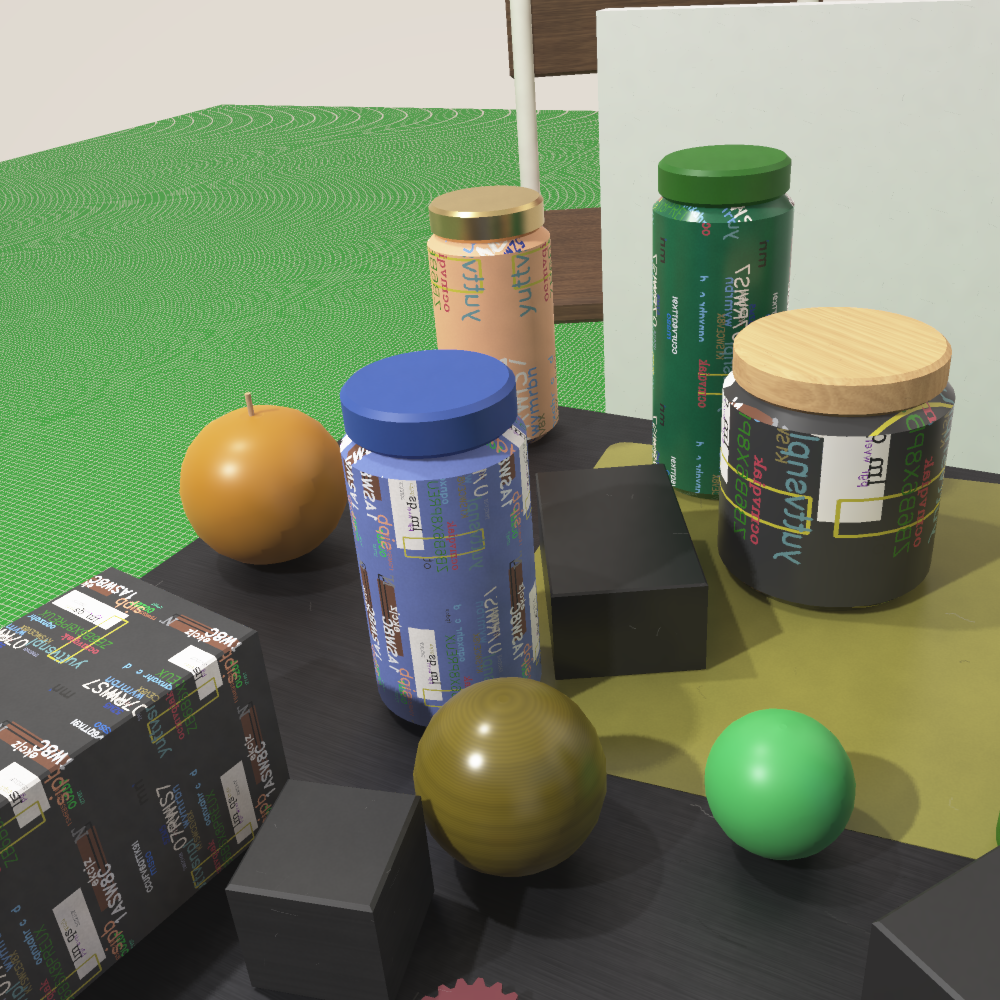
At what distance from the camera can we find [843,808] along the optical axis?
11.69 inches

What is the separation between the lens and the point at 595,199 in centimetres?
350.5

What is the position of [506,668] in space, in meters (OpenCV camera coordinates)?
(0.002, 0.057, 0.362)

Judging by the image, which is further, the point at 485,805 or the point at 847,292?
the point at 847,292

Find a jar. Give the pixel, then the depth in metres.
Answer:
(441, 525), 0.328 metres

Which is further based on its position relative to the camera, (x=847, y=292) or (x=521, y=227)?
(x=847, y=292)

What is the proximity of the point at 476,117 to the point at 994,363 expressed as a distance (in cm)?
463.6

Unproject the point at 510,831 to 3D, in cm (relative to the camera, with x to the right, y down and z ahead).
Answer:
(0.3, 8.9, 28.7)

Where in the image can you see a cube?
(333, 892)

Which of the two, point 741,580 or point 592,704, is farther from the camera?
point 741,580

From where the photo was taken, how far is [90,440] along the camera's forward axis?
209.2 cm

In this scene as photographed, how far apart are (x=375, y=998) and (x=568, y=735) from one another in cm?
8.4

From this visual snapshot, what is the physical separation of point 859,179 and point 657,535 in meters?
0.477

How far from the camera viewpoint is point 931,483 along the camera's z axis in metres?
0.399

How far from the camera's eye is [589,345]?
235.4 cm

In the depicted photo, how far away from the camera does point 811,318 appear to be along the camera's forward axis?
0.427m

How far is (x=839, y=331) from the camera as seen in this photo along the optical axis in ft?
1.354

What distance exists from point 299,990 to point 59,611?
0.134m

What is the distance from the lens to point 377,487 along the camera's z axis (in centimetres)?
32.7
